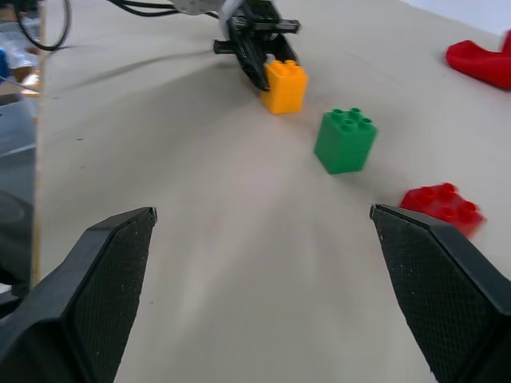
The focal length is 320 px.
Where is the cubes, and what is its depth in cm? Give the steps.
Location: (345, 141)
Edge pixels: (333, 174), (355, 107)
Size in pixels = sqrt((355 - 333)**2 + (174 - 107)**2) = 71 px
True size ~ 5.3 cm
Distance from the camera = focal length * true size / size in pixels = 320 * 5.3 / 71 = 23.9 cm
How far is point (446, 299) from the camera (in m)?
0.066
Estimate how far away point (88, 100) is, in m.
0.296
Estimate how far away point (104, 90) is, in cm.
31.2
